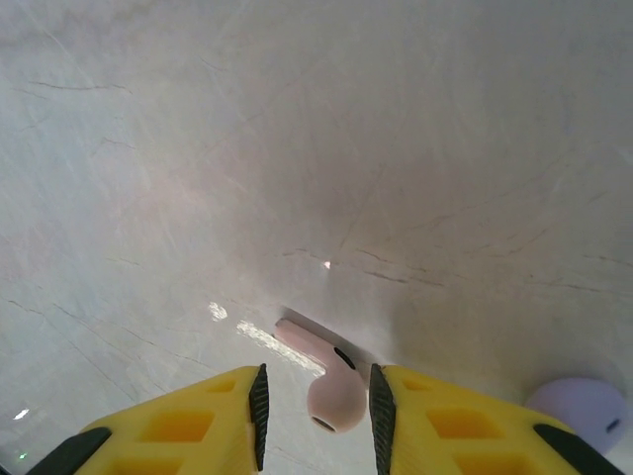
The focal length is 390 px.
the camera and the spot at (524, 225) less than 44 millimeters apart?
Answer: no
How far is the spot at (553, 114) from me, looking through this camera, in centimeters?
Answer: Somewhere near 6.4 centimeters.
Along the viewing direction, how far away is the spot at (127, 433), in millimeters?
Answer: 61 millimeters.
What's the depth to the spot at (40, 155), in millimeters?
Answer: 133 millimeters.
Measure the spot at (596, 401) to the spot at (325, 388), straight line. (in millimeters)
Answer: I'd say 58 millimeters.
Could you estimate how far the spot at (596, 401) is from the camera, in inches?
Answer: 3.1 inches.
